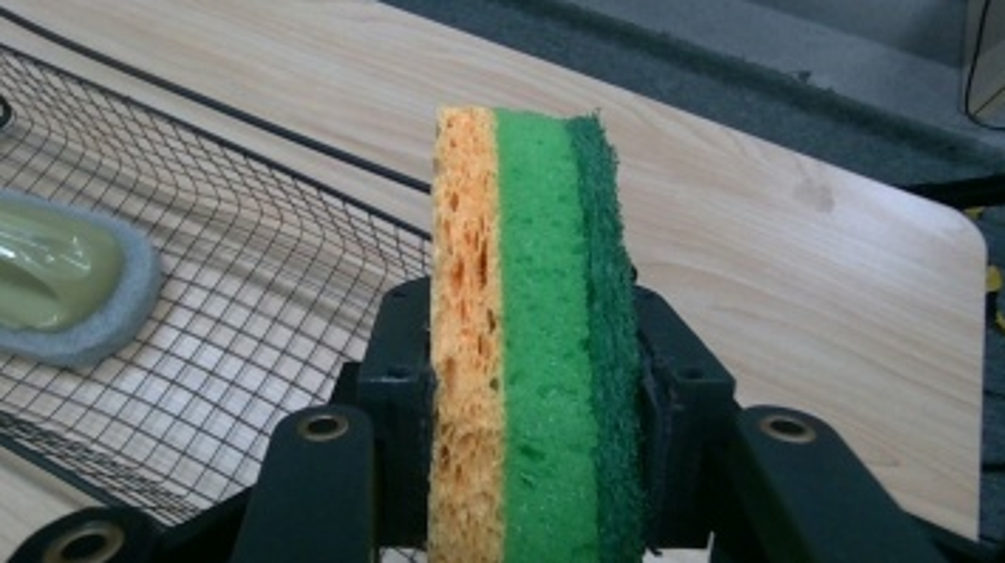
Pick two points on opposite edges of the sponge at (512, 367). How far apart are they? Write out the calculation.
Actual size ~ 2.5 cm
Opposite edges: (433, 366), (634, 369)
Size in pixels = sqrt((634 - 433)**2 + (369 - 366)**2) = 201 px
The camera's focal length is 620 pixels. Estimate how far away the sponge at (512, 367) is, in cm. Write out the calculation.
Depth = focal length * actual size / size in pixels = 620 * 2.5 / 201 = 7.7 cm
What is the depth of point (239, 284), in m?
0.327
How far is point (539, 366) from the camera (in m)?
0.076
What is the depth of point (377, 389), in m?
0.075
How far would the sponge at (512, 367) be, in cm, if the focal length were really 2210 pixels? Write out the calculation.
Depth = focal length * actual size / size in pixels = 2210 * 2.5 / 201 = 27.5 cm
